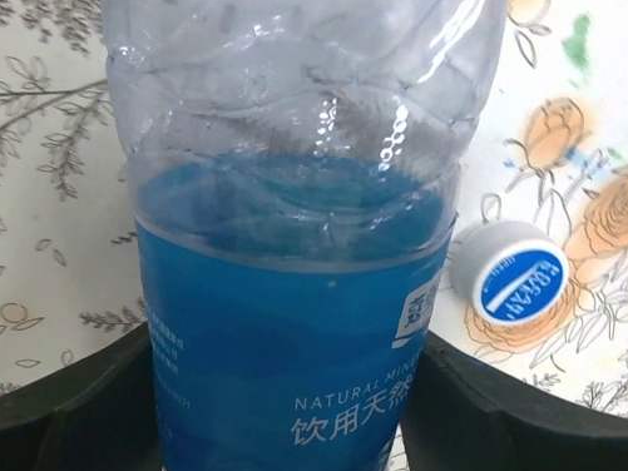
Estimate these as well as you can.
the spot at (414, 249) vs the spot at (321, 39) nearer	The spot at (414, 249)
sensor-to-spot at (82, 67) distance	11.2 cm
more distant: the spot at (431, 49) or the spot at (359, 352)	The spot at (431, 49)
lens-to-spot at (84, 58) distance	11.1 cm
depth of the spot at (75, 55)	11.1 cm
